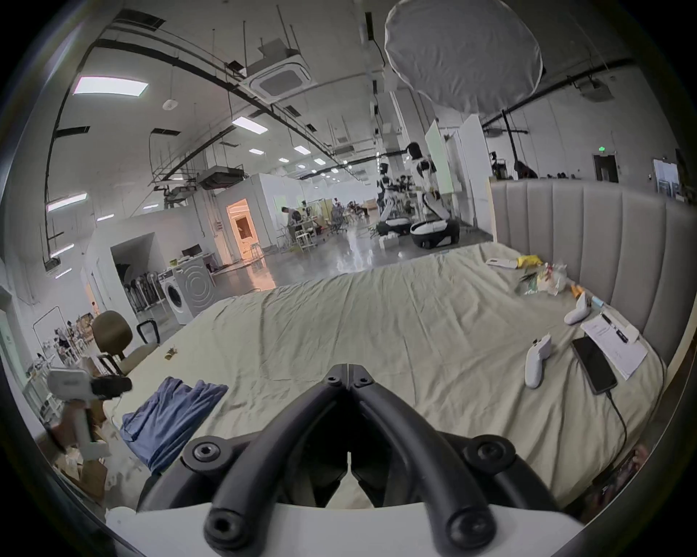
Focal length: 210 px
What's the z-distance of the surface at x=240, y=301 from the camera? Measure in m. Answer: 1.19 m
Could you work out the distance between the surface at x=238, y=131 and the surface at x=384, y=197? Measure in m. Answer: 5.71 m
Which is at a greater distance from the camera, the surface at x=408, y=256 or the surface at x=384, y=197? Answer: the surface at x=384, y=197
